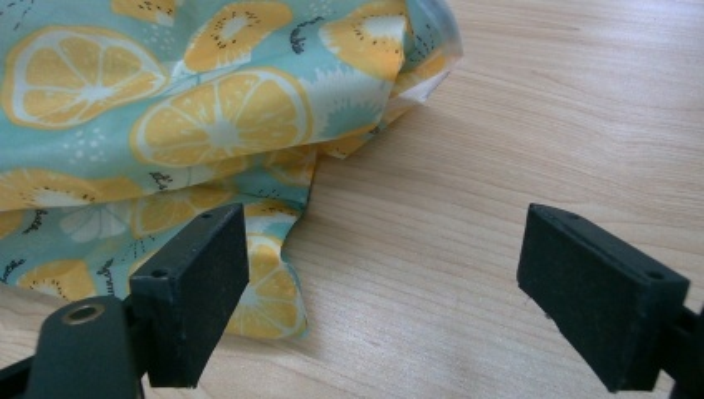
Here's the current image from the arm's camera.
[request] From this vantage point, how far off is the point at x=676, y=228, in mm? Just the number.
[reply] 165
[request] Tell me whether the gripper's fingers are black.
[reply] Yes, they're black.
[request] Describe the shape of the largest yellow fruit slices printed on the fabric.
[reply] Round to oval
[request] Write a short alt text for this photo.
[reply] Black gripper fingers are open above a pale wood-grain surface beside a crumpled teal fabric item with yellow fruit prints.
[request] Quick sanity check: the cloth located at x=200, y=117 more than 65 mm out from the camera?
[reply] Yes
